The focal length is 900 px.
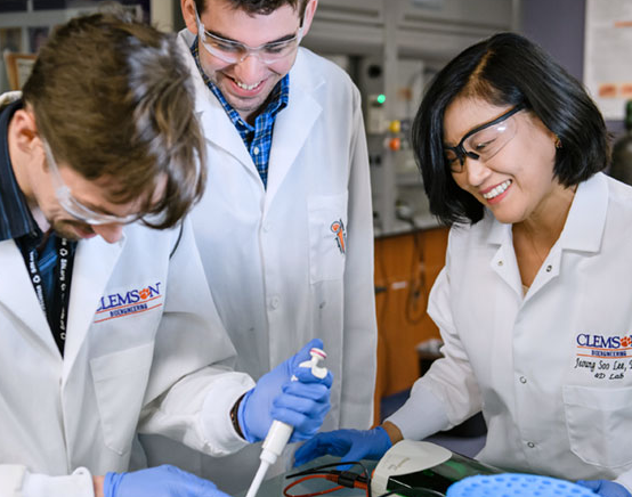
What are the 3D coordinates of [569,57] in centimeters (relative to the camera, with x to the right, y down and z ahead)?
(131, -99, 478)

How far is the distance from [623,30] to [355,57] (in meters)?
1.58

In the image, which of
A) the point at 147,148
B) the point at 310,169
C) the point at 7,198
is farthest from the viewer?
the point at 310,169

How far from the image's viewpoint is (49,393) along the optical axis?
4.51 ft

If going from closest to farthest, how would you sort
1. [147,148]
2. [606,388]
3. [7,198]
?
[147,148], [7,198], [606,388]

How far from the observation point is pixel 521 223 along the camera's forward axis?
6.04ft

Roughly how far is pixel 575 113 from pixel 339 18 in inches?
85.3

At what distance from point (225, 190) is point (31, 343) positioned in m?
0.71

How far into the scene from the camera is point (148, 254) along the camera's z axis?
1551 mm

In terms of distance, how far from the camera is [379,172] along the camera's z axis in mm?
4039

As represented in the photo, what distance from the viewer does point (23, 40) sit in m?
2.81

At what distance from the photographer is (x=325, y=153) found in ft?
7.10

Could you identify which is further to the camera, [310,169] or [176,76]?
[310,169]

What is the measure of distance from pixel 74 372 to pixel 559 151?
947 mm

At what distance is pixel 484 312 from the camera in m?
1.82

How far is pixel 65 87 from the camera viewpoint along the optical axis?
1121 mm

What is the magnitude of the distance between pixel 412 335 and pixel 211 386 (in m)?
2.92

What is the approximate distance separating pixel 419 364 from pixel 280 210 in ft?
8.55

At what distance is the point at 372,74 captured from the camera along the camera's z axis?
394cm

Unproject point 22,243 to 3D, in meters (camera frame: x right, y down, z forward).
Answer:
(-0.45, -0.01, 1.37)

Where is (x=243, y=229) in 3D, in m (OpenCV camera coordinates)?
(-0.16, -0.04, 1.98)

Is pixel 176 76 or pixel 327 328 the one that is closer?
pixel 176 76

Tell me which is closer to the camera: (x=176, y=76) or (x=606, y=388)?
(x=176, y=76)
